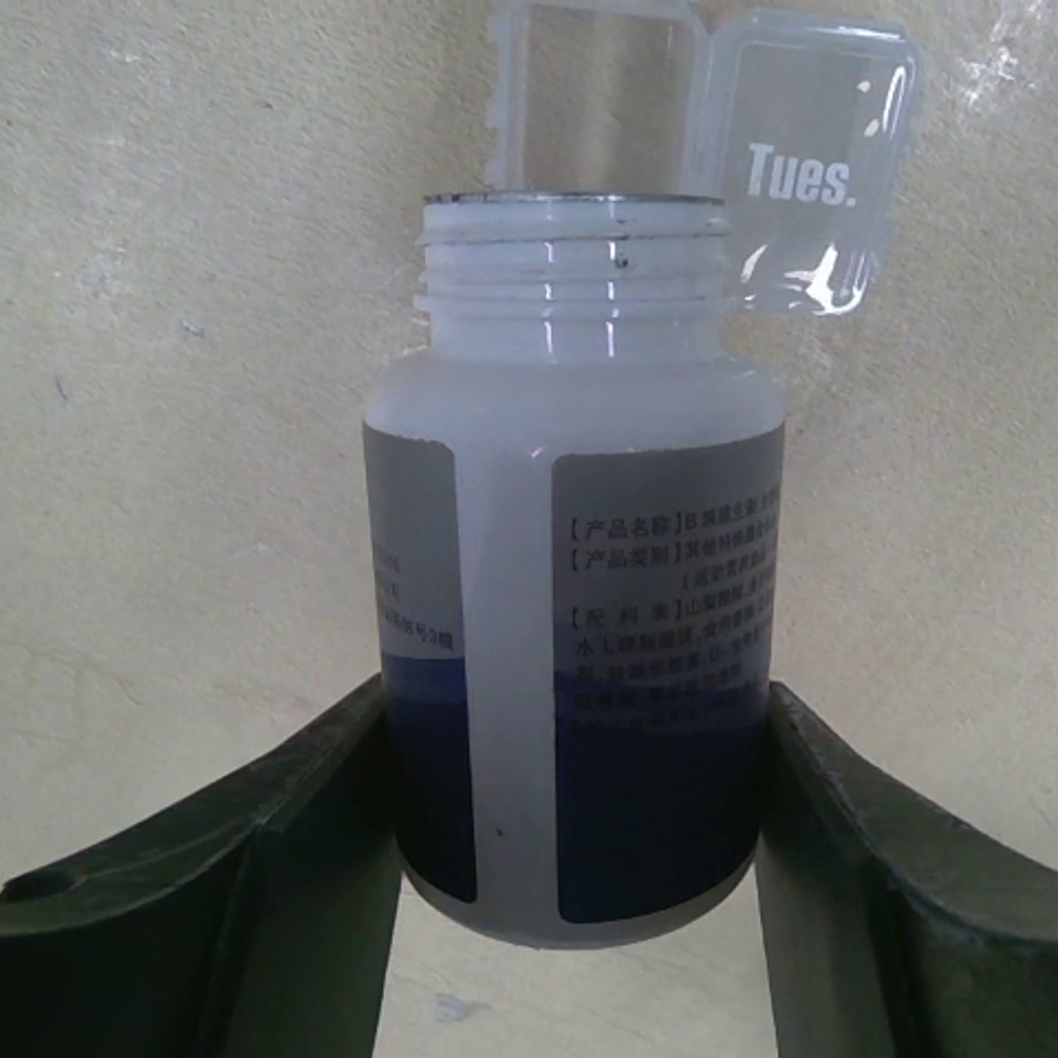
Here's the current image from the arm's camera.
- What's the biggest dimension of the white bottle in inches?
- 3.3 inches.
- how wide is the white bottle, more than 0.9 inches? Return a boolean.
- True
- How far is the grey-and-dark-blue printed label near 662,512 away from the white bottle near 576,428 in inches?
- 0.5 inches.
- From where this photo was taken, how far away is the grey-and-dark-blue printed label near 662,512 in inches?
- 3.8 inches.
